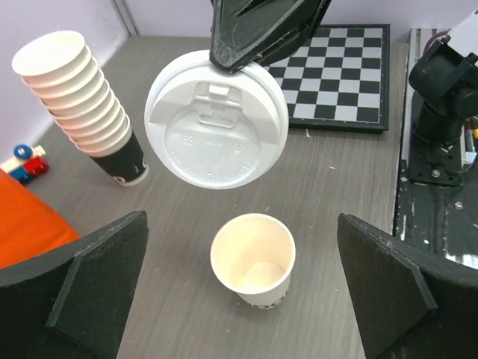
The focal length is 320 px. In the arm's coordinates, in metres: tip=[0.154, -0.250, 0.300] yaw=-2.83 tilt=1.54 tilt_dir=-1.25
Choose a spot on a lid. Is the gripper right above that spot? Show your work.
Lid: pixel (215, 115)
Going straight down, the gripper lands at: (289, 348)
Offset right in the picture ≈ -0.015 m
Offset up in the picture ≈ 0.065 m
Picture right, in the arm's axes = (cos(yaw), sin(yaw)) = (cos(-2.83), sin(-2.83)) = (-0.952, -0.307)
Picture up, in the arm's axes = (-sin(yaw), cos(yaw)) = (0.307, -0.952)
Move = offset right × picture right + offset up × picture up = -0.015 × (-0.952, -0.307) + 0.065 × (0.307, -0.952) = (0.034, -0.057) m
Target = tip + move = (0.154, -0.250) + (0.034, -0.057) = (0.188, -0.307) m
Distance to move = √(0.034² + (-0.057)²) = 0.066 m
Lined up (within 0.02 m)? 0.066 ≥ 0.02, so no
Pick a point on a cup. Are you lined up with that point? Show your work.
Cup: pixel (252, 252)
Going straight down, the gripper lands at: (289, 348)
Offset right in the picture ≈ -0.036 m
Offset up in the picture ≈ 0.106 m
Picture right, in the arm's axes = (cos(yaw), sin(yaw)) = (cos(-2.83), sin(-2.83)) = (-0.952, -0.307)
Picture up, in the arm's axes = (-sin(yaw), cos(yaw)) = (0.307, -0.952)
Move = offset right × picture right + offset up × picture up = -0.036 × (-0.952, -0.307) + 0.106 × (0.307, -0.952) = (0.067, -0.090) m
Target = tip + move = (0.154, -0.250) + (0.067, -0.090) = (0.221, -0.340) m
Distance to move = √(0.067² + (-0.090)²) = 0.112 m
Lined up (within 0.02 m)? 0.112 ≥ 0.02, so no
